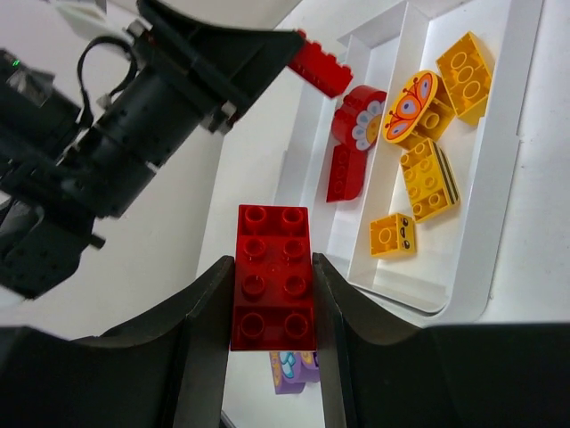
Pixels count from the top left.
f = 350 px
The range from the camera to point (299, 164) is 18 inches.
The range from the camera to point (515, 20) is 9 inches.
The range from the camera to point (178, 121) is 10 inches.
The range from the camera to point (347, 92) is 15 inches.
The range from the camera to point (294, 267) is 6 inches.
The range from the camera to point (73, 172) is 9 inches.
